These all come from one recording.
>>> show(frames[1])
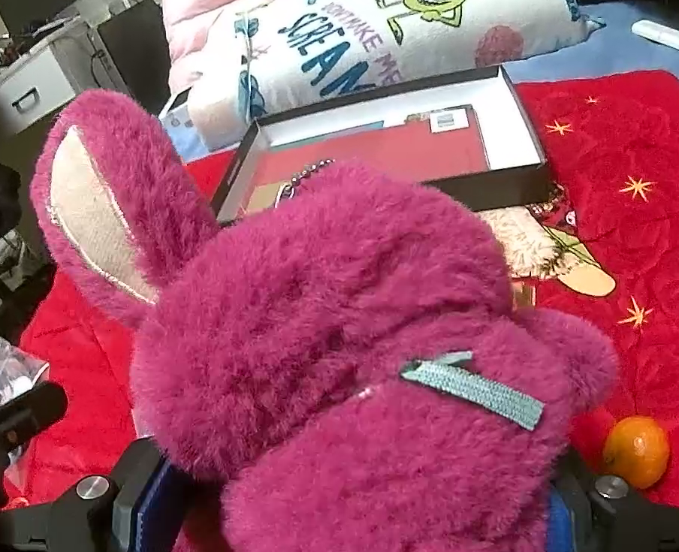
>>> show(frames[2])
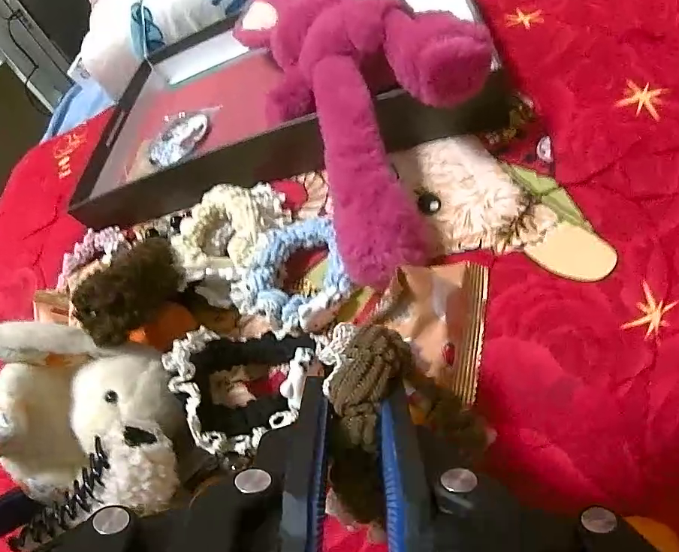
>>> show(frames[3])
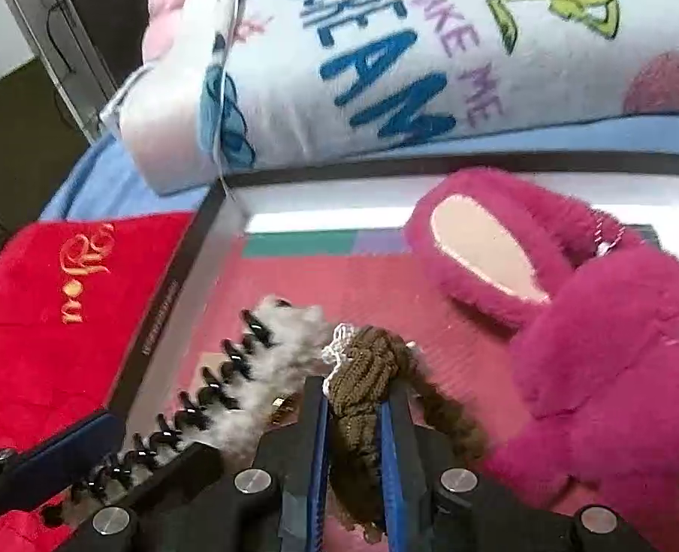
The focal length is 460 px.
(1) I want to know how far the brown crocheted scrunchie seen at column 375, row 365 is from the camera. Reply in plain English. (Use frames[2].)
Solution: The brown crocheted scrunchie seen at column 375, row 365 appears at a camera distance of 11.7 centimeters.
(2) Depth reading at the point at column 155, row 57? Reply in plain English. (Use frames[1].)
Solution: The range from the camera to the point at column 155, row 57 is 112.2 centimeters.
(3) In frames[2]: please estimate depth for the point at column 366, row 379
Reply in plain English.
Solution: Measured from the camera, the point at column 366, row 379 is 11.4 centimeters away.
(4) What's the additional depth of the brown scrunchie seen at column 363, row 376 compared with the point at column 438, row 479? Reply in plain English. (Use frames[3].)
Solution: Along the depth axis, the brown scrunchie seen at column 363, row 376 lies beyond the point at column 438, row 479 by 3.8 centimeters.
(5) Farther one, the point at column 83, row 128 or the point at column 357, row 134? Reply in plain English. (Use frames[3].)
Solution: Depth comparison of the point at column 83, row 128 and the point at column 357, row 134: the farther is the point at column 83, row 128.
